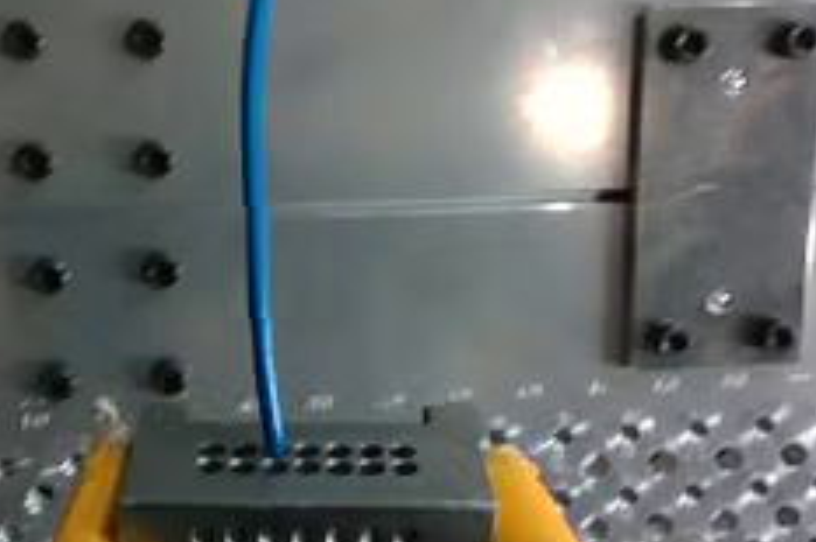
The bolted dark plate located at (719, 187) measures 5.0 cm across.
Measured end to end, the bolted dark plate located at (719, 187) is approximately 9.8 cm.
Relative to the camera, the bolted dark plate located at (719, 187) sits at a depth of 28.8 cm.
